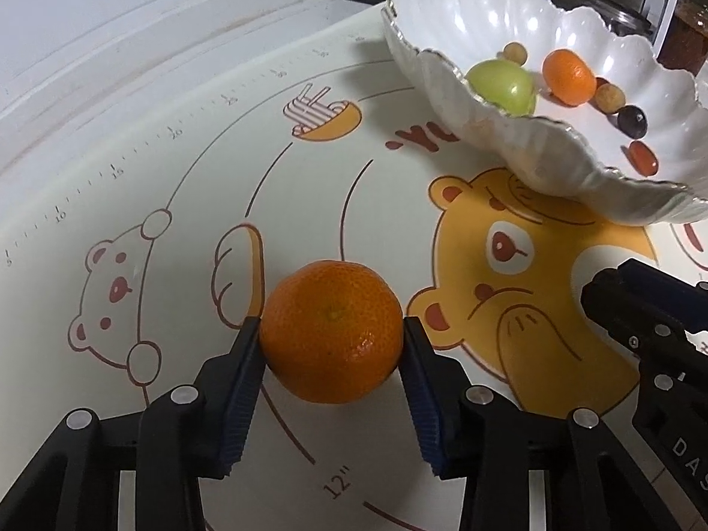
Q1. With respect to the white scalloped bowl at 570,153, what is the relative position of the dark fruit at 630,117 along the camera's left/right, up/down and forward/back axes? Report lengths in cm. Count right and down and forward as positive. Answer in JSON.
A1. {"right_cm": 14.3, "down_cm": -5.9, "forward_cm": 8.9}

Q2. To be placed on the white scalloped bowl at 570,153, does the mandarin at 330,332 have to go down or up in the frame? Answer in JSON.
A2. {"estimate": "up"}

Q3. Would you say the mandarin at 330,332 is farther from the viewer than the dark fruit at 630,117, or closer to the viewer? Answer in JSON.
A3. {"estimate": "closer"}

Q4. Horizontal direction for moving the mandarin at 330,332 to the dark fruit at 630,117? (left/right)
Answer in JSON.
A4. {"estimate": "right"}

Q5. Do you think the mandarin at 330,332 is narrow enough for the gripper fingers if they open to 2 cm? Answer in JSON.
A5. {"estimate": false}

